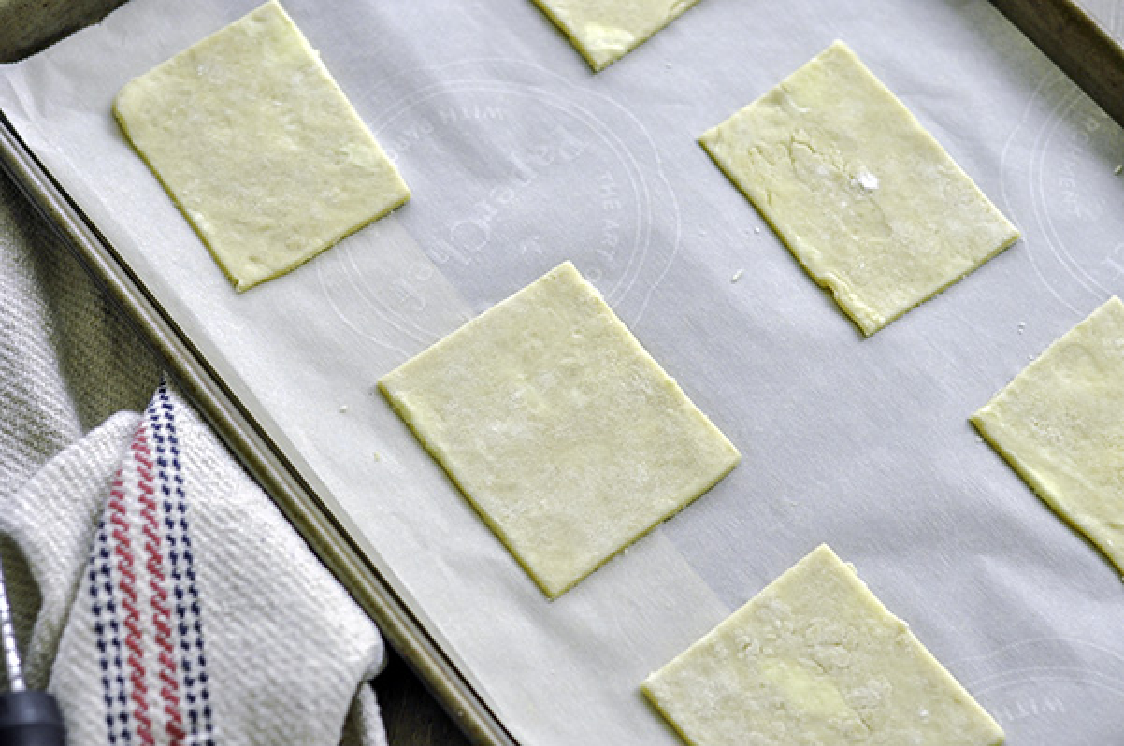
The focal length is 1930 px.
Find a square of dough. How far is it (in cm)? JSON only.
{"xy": [558, 427], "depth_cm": 52.0}
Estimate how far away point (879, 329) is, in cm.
53.6
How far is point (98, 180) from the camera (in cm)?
54.0
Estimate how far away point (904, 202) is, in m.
0.546
